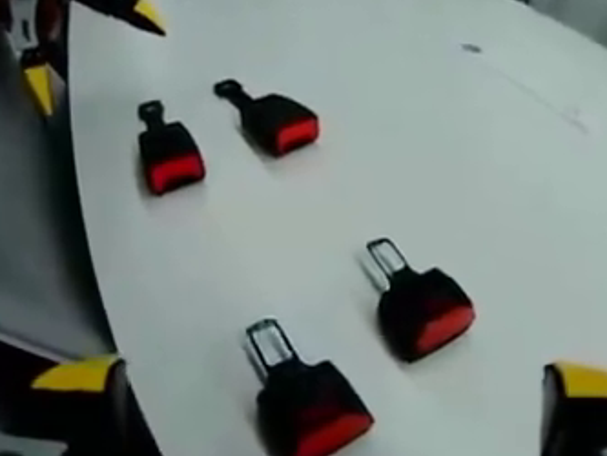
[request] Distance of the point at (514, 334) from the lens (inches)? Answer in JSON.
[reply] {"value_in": 9.2}
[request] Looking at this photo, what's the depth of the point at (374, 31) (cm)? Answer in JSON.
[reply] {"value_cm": 56.8}
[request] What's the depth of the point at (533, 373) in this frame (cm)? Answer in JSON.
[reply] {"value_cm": 21.3}
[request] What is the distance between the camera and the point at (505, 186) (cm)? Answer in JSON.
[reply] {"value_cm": 33.1}
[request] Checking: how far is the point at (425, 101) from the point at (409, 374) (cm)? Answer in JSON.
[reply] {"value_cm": 32.5}
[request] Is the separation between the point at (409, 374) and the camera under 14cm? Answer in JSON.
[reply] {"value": false}
